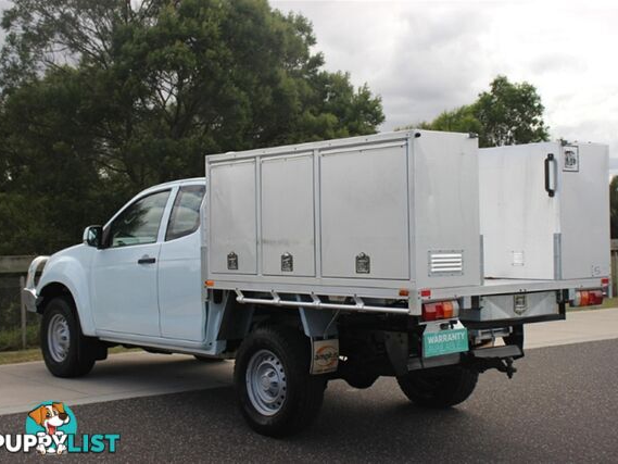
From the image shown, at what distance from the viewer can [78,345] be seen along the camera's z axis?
9295 mm

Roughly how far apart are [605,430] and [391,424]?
72.4 inches

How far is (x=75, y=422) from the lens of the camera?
287 inches

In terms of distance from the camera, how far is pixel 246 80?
898 inches

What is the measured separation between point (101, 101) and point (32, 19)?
165 inches

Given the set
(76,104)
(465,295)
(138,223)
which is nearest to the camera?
(465,295)

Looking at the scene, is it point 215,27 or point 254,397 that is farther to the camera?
point 215,27

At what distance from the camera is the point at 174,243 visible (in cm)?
807

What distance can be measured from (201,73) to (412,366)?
57.3 ft

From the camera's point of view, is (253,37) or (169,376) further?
(253,37)

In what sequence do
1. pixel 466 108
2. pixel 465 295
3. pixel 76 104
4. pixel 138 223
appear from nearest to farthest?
pixel 465 295, pixel 138 223, pixel 76 104, pixel 466 108

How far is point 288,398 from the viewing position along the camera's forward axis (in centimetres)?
646

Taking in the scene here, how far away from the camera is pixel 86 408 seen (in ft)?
25.8

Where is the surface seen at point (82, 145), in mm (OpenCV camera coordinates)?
(-6304, -2414, 22671)

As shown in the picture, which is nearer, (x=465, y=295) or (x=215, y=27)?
(x=465, y=295)

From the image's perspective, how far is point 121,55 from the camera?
2182cm

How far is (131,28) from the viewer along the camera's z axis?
2204 centimetres

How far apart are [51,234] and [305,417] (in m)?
17.3

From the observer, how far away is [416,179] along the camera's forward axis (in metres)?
5.71

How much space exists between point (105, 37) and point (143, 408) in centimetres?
1780

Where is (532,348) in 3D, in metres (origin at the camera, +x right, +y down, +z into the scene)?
(3.33, 1.73, 12.04)

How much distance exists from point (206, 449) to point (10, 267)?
788 cm

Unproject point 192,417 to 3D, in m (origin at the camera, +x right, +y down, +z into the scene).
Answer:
(-1.07, 1.71, 7.52)
